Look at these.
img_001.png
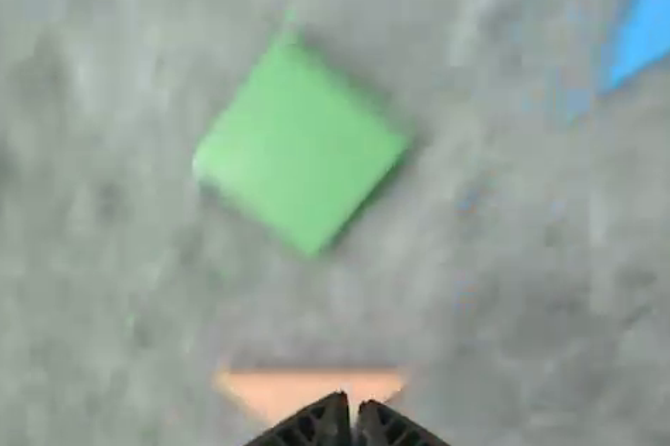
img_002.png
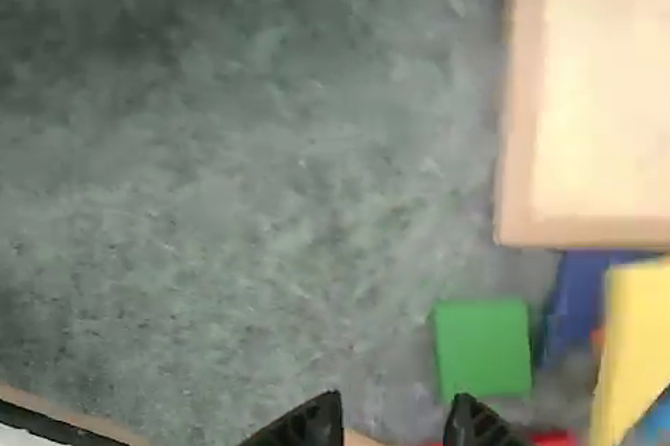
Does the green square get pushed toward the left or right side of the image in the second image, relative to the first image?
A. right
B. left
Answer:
A. right
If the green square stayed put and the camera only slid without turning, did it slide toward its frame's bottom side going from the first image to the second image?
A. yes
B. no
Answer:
B. no
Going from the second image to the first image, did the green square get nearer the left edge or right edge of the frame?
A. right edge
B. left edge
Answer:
B. left edge
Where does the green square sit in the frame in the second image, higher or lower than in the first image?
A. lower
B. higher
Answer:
A. lower
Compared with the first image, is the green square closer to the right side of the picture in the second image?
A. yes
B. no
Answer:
A. yes
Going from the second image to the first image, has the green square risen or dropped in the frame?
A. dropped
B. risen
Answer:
B. risen
